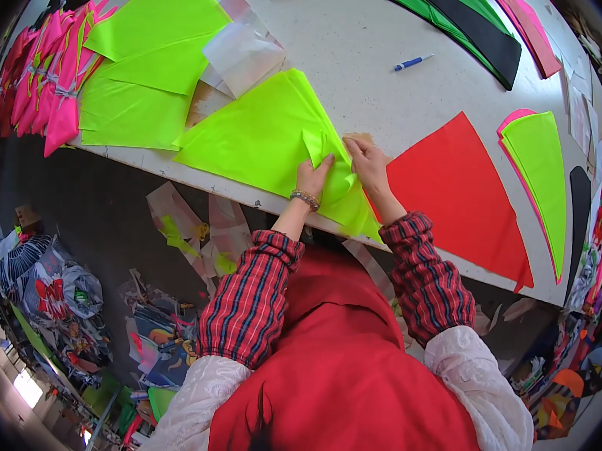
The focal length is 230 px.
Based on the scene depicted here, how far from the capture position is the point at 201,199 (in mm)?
1270

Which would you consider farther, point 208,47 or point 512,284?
point 512,284

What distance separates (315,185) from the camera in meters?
0.42

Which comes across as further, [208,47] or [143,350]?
[143,350]

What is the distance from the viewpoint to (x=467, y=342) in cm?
20.9

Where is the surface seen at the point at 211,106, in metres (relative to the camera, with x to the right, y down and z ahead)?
(-0.200, -0.263, 0.439)

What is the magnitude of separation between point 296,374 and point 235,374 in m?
0.07

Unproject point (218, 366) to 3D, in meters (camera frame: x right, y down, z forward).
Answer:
(-0.090, 0.153, 0.207)

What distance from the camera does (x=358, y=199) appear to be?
507mm

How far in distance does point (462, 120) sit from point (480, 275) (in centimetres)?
48.3

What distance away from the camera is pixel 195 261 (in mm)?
1368

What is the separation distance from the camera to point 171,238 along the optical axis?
1.33 metres

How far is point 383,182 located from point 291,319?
30.2cm

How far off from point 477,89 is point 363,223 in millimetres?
498

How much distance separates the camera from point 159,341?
4.701 feet

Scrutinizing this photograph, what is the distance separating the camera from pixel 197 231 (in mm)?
1321

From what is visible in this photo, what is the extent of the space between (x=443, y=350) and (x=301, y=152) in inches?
17.28

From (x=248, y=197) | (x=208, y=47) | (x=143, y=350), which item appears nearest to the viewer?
(x=208, y=47)

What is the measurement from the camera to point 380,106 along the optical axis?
44.1cm

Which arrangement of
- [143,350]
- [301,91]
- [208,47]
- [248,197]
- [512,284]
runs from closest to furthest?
1. [208,47]
2. [301,91]
3. [248,197]
4. [512,284]
5. [143,350]

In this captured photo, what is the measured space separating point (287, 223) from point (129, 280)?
1792mm

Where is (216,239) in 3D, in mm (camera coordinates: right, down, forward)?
(-505, 86, 1337)

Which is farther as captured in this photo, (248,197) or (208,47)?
(248,197)
